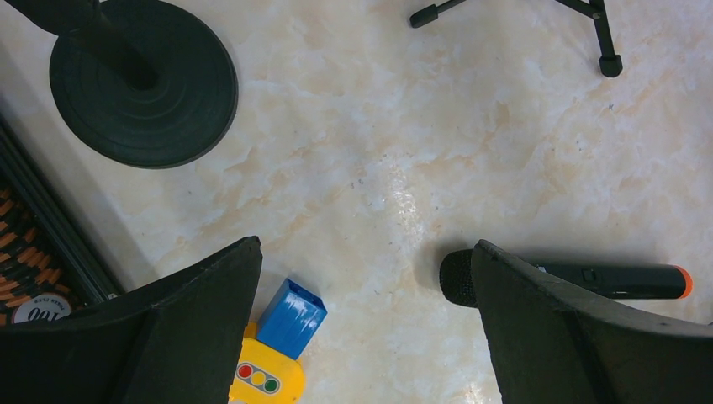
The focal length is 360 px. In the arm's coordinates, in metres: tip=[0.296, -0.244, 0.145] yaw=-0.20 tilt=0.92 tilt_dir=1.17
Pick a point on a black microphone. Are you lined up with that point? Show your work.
Black microphone: at (620, 281)
Where the gripper would land if it went straight down: (320, 232)
Error right in the image ≈ 0.249 m
Error up in the image ≈ -0.043 m
Image right, in the arm's axes = (cos(yaw), sin(yaw)) = (cos(-0.20), sin(-0.20)) = (0.980, -0.199)
Image up, in the arm's axes = (-sin(yaw), cos(yaw)) = (0.199, 0.980)
Move = error right × image right + error up × image up = 0.249 × (0.980, -0.199) + (-0.043) × (0.199, 0.980) = (0.235, -0.092) m
Target = tip + move = (0.296, -0.244) + (0.235, -0.092) = (0.531, -0.336) m
Length of the move = √(0.235² + (-0.092)²) = 0.252 m
Lined up (within 0.02 m)? 0.252 ≥ 0.02, so no
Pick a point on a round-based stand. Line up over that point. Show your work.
Round-based stand: at (155, 126)
Where the gripper would land if it went straight down: (320, 232)
Error right in the image ≈ -0.109 m
Error up in the image ≈ 0.070 m
Image right, in the arm's axes = (cos(yaw), sin(yaw)) = (cos(-0.20), sin(-0.20)) = (0.980, -0.199)
Image up, in the arm's axes = (-sin(yaw), cos(yaw)) = (0.199, 0.980)
Move = error right × image right + error up × image up = -0.109 × (0.980, -0.199) + 0.070 × (0.199, 0.980) = (-0.093, 0.090) m
Target = tip + move = (0.296, -0.244) + (-0.093, 0.090) = (0.203, -0.154) m
Length of the move = √((-0.093)² + 0.090²) = 0.129 m
Lined up already (within 0.02 m)? 0.129 ≥ 0.02, so no
